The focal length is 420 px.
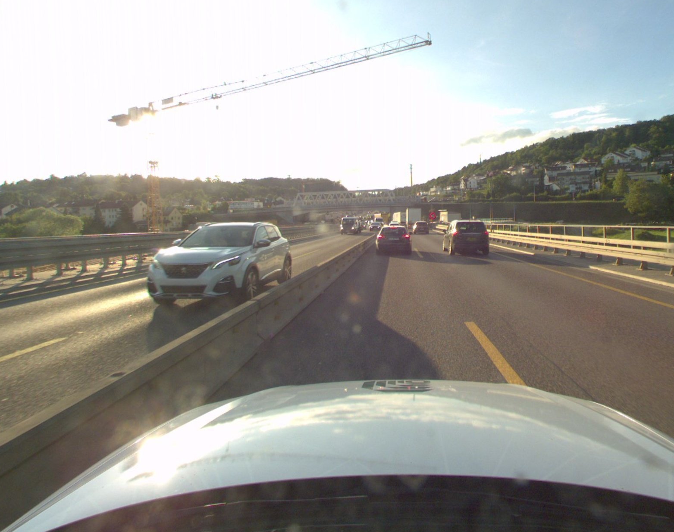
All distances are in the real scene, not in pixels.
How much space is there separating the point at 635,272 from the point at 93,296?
44.2ft

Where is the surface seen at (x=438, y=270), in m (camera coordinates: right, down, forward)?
(3.28, 0.14, 12.89)

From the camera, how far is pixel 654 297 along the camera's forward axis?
7509 millimetres

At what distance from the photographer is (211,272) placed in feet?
28.9

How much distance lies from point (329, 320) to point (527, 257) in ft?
42.1

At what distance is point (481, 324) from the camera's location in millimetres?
5979

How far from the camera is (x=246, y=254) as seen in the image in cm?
900

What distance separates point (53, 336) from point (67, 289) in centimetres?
557

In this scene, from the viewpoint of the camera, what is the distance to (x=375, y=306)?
7858 millimetres

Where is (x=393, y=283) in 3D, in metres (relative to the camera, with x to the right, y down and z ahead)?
(1.52, 0.42, 10.64)

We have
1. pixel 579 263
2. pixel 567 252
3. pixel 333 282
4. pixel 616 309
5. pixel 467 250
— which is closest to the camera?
pixel 616 309

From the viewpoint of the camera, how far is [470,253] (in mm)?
19442

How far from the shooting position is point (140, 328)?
6788mm

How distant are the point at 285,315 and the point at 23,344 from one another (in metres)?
3.29

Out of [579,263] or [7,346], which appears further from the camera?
[579,263]

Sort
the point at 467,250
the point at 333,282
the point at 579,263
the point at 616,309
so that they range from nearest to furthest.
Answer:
the point at 616,309 → the point at 333,282 → the point at 579,263 → the point at 467,250

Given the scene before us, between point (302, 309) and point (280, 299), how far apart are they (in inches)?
53.6

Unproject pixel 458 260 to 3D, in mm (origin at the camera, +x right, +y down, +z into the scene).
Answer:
(4887, -199, 16059)

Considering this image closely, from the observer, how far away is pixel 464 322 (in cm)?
627

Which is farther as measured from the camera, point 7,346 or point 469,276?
point 469,276

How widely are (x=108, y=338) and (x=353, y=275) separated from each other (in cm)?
703

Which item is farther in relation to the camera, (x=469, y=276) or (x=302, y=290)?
(x=469, y=276)

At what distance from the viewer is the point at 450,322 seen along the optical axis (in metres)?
6.26
